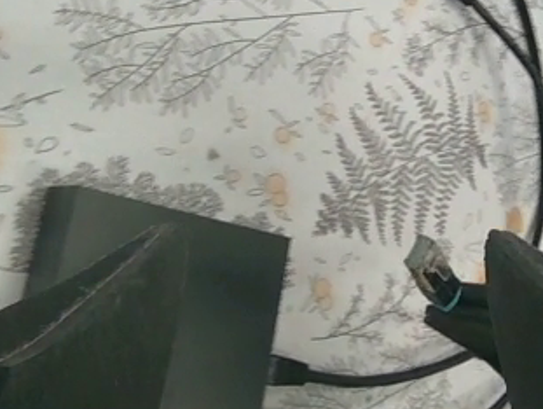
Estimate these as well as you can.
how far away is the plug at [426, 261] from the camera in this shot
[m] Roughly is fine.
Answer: Roughly 0.23 m.
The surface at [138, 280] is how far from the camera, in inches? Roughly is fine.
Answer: It's 5 in away.
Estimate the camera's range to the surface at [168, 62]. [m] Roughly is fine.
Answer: The camera is 0.29 m from the surface at [168, 62].
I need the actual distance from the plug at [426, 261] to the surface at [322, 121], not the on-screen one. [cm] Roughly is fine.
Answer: My estimate is 13 cm.
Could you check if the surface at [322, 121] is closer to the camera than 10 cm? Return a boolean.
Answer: false
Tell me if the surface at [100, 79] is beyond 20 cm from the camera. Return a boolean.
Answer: true
